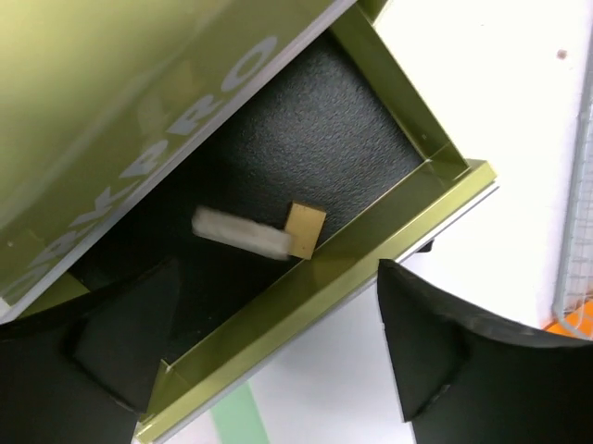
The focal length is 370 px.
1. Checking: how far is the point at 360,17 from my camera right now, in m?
About 0.176 metres.
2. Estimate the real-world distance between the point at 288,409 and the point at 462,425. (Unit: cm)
About 22.8 centimetres.
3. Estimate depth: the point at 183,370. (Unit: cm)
About 23.3 centimetres.
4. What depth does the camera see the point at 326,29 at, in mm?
About 221 millimetres.
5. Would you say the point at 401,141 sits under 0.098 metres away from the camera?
No.
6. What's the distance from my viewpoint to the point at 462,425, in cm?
About 7.7 centimetres.
